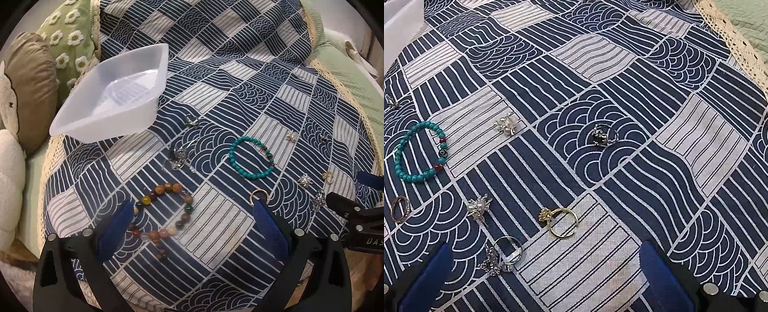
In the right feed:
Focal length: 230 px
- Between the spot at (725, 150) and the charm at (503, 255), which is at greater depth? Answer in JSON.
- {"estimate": "spot at (725, 150)"}
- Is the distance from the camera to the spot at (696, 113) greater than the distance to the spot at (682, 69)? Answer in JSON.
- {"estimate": false}
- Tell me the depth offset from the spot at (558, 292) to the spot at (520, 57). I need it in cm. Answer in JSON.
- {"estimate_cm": 10.6}
